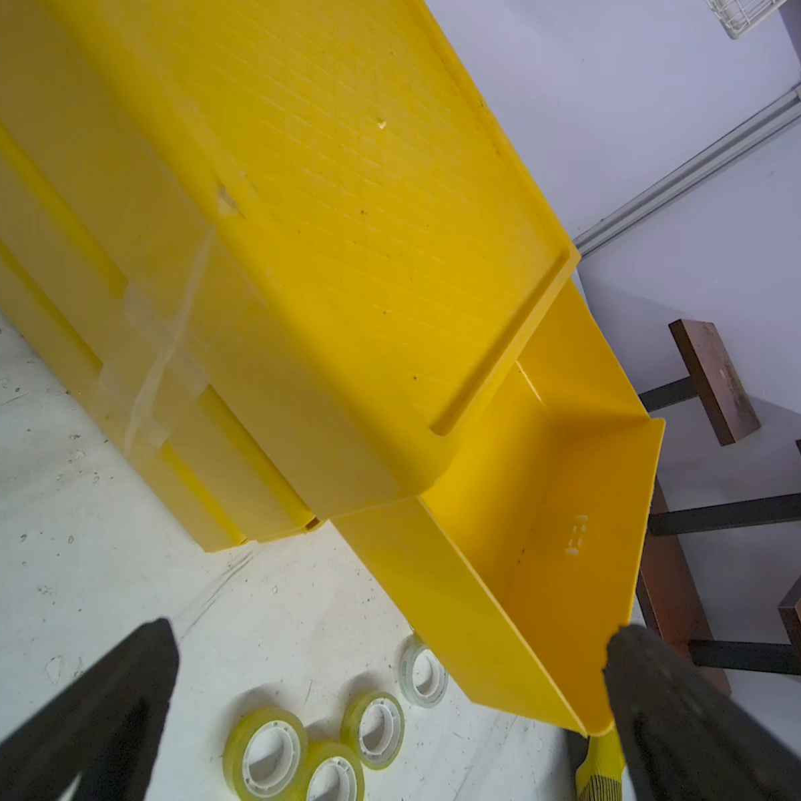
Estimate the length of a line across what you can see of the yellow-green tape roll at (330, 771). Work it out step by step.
Physical size ≈ 4.1 cm
Edges: (301, 770), (362, 770)
Size in the image = 362 - 301 = 61 px
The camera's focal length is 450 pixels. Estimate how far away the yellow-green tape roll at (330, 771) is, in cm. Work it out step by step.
Depth = focal length · physical size / size in the image = 450 · 4.1 / 61 = 30.2 cm
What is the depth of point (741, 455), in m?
0.642
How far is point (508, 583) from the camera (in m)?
0.249
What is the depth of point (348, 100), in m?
0.172
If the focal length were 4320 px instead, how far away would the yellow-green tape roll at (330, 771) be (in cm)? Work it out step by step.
Depth = focal length · physical size / size in the image = 4320 · 4.1 / 61 = 290.4 cm
